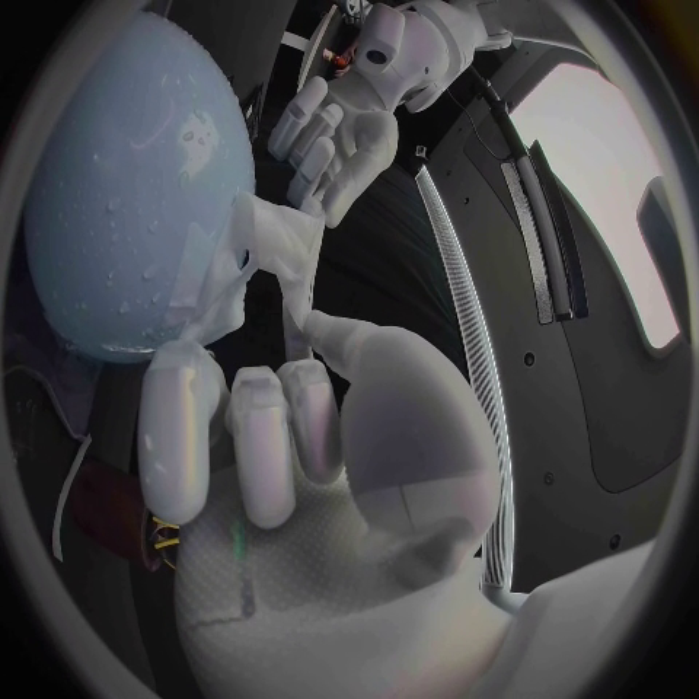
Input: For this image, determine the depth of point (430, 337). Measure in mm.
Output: 1140 millimetres
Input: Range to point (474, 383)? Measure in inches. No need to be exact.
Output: 46 inches
